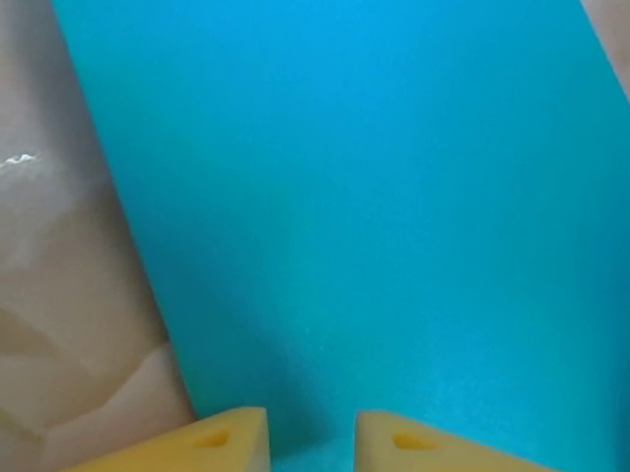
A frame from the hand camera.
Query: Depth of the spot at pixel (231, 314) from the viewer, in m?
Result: 0.087 m.
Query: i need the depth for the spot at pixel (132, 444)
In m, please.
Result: 0.083 m.
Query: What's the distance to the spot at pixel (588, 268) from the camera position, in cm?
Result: 14.0 cm.
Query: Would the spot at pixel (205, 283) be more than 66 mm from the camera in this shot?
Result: Yep.
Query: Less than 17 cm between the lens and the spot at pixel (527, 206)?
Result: Yep.
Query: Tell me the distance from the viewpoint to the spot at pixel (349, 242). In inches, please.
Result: 3.9 in.
